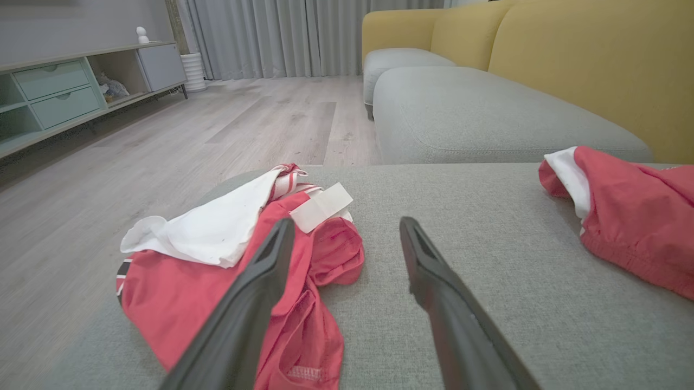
Q1. How far is the surface at [156, 155] away from the surface at [246, 104], in centimetres? Answer in a sentence.
A1. The surface at [156, 155] and the surface at [246, 104] are 104 cm apart.

Q2. How far is the surface at [100, 179] away from the surface at [503, 187], in centimetres? Answer in a sentence.
A2. The surface at [100, 179] and the surface at [503, 187] are 165 cm apart.

Q3. How far is the surface at [193, 38] away from the surface at [606, 327], in centimetres? Answer in a sentence.
A3. The surface at [193, 38] and the surface at [606, 327] are 415 cm apart.

Q4. Please identify which of the surface at [224, 90] and the surface at [246, 104] is nearest the camera. Answer in a sentence.
A4. Between the surface at [224, 90] and the surface at [246, 104], the one closer to the camera is the surface at [246, 104].

Q5. What's the range from the camera to the surface at [606, 327], in centimetres? Answer in a sentence.
A5. The depth of the surface at [606, 327] is 18 cm.

Q6. If I'm looking through this camera, how far away is the surface at [193, 38], in centimetres? Answer in a sentence.
A6. The camera sees the surface at [193, 38] at a depth of 311 cm.

Q7. distance camera the surface at [100, 179]
(in centimetres) Answer in a sentence.
A7. From the lens, the surface at [100, 179] is about 122 cm away.

